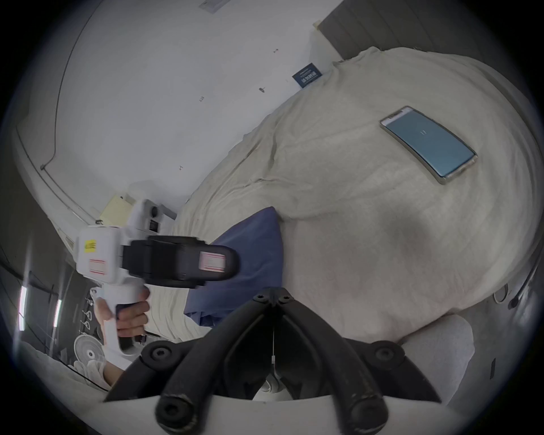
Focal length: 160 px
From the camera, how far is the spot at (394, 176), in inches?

Roughly 6.3 in.

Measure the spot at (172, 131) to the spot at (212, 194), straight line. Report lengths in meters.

Roughly 0.912 m.

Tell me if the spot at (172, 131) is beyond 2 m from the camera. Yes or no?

No.

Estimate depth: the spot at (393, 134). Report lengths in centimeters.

Roughly 17.7 cm.

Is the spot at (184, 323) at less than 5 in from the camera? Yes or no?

No.

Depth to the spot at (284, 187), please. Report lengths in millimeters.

Roughly 320 mm.

